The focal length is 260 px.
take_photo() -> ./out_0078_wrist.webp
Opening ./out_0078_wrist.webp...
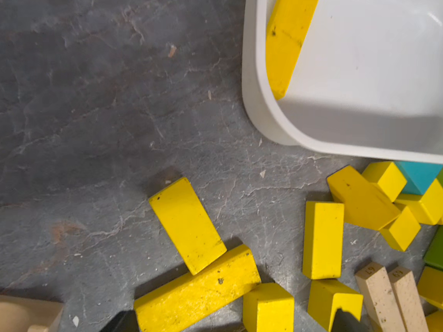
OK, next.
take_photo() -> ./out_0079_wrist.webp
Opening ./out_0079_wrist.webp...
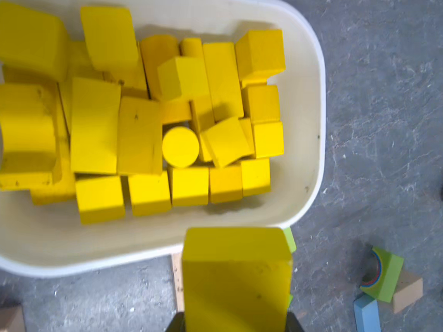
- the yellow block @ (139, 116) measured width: 3 cm
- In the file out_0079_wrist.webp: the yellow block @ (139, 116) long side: 5 cm
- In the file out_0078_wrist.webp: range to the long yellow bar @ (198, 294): 19 cm
